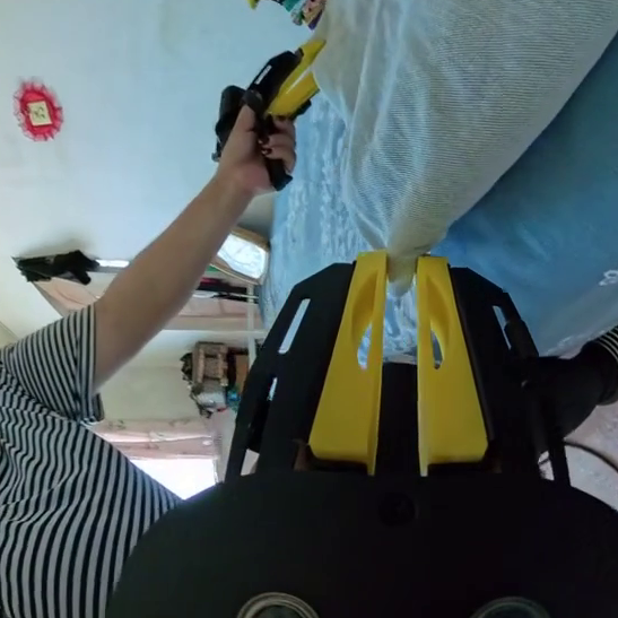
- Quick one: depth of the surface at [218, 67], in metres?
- Around 1.205 m.
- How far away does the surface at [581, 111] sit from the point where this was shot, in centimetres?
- Looks like 12.8 cm.
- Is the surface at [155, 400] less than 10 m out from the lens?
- yep
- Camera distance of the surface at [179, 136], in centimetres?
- Approximately 151.4 cm.
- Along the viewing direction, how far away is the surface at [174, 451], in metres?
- I'd say 4.145 m.
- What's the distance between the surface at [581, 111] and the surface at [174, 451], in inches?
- The distance is about 196.8 in.
